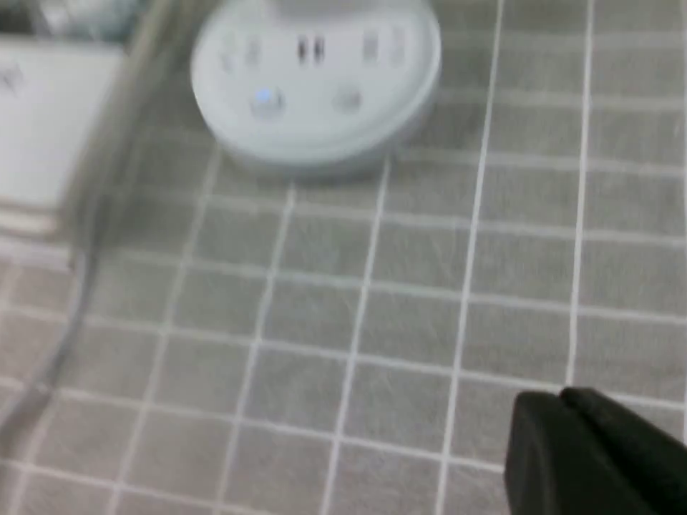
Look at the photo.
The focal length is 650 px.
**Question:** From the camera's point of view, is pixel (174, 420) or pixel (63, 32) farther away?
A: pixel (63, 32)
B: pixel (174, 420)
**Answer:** A

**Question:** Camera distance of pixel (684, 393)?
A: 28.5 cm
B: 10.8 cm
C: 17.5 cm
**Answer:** A

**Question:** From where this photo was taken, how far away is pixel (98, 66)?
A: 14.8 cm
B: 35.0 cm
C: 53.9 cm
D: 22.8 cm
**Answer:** B

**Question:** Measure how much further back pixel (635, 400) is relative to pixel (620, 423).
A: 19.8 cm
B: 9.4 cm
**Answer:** A

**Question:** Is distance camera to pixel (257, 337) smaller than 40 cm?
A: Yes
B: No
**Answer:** A

